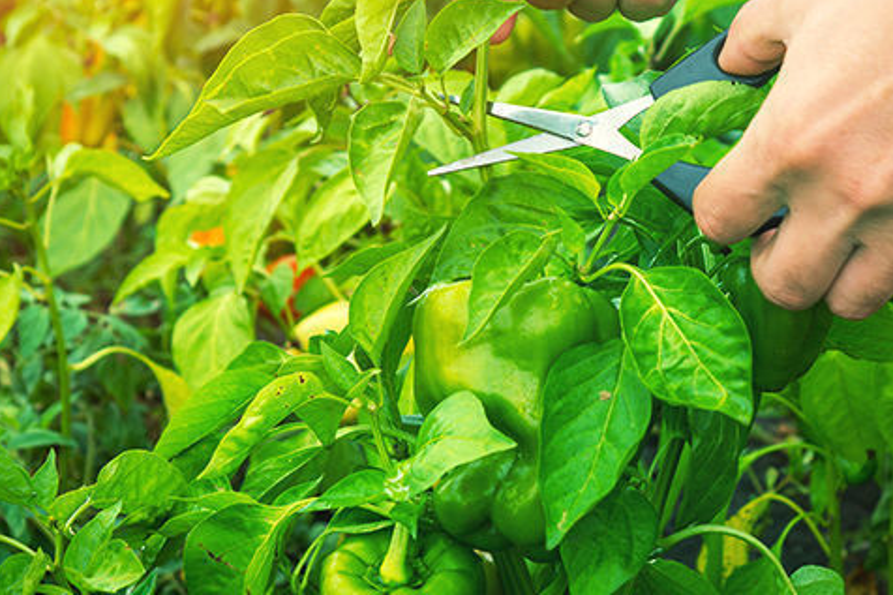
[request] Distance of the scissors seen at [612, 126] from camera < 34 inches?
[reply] yes
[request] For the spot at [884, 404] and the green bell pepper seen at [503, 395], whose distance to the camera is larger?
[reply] spot at [884, 404]
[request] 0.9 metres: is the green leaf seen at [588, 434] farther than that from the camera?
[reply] no
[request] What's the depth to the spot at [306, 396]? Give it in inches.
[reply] 22.0
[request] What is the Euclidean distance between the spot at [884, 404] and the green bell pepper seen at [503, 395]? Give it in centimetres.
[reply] 22.3
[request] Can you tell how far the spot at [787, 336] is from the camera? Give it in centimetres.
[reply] 56.2
